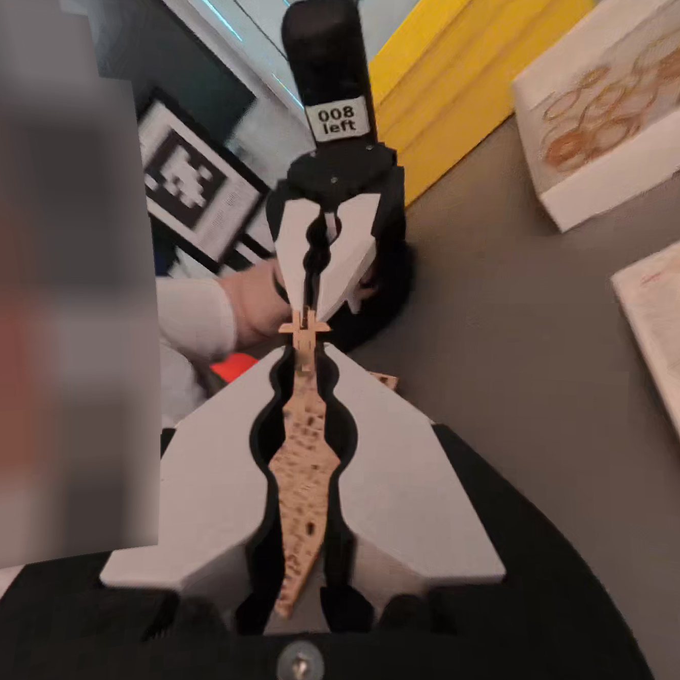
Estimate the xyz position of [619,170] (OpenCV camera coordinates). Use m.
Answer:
(0.155, -0.092, 0.259)

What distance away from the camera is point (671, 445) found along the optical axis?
0.175 metres

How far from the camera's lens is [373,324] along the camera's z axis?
38.0 centimetres

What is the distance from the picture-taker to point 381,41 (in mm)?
2499

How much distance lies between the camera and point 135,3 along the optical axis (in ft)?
3.942

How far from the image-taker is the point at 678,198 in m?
0.246

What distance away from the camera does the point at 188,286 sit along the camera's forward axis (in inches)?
20.60

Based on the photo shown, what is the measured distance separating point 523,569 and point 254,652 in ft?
0.142

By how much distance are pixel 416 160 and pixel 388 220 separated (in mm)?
235

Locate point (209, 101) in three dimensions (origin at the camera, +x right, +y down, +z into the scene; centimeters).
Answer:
(-42.4, -73.2, 134.4)

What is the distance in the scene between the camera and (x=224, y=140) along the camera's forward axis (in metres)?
1.398

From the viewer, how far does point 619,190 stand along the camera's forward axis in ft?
0.874

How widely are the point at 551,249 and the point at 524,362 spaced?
0.288 feet

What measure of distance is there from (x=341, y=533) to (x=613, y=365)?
19.6cm

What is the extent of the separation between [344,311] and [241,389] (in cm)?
31.0

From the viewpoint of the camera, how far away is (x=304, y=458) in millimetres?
330

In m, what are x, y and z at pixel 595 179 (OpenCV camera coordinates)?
(0.145, -0.089, 0.264)
